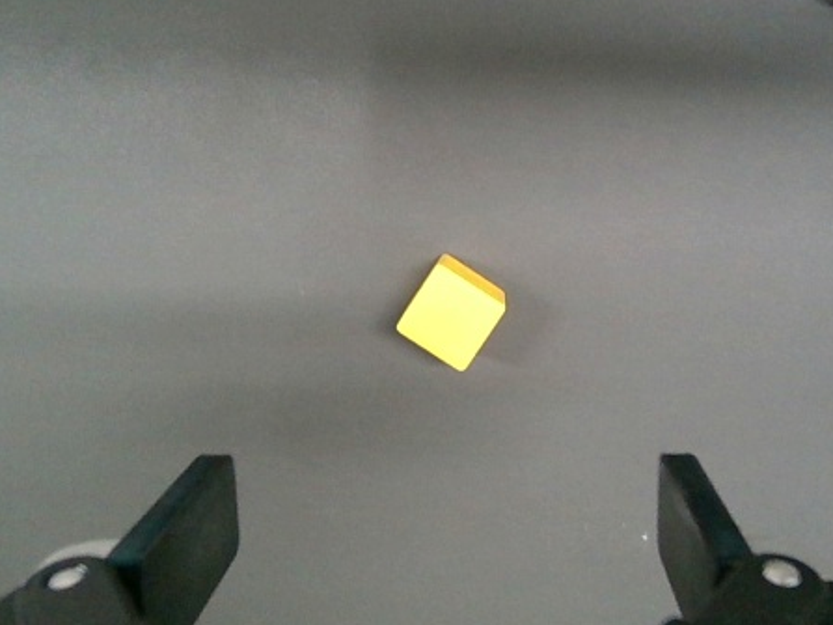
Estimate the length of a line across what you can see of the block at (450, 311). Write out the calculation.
Physical span ≈ 5.2 cm
Edges: (418, 289), (489, 337)
Span in pixels = √((489 − 418)² + (337 − 289)²) = 86 px
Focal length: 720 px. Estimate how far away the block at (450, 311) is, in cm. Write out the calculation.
Distance = focal length × physical span ÷ span in pixels = 720 × 5.2 ÷ 86 = 43.5 cm
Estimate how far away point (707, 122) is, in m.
0.478
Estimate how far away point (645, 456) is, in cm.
49.9
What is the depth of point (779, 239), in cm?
48.4
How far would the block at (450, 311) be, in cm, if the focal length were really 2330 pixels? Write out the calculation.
Distance = focal length × physical span ÷ span in pixels = 2330 × 5.2 ÷ 86 = 140.9 cm
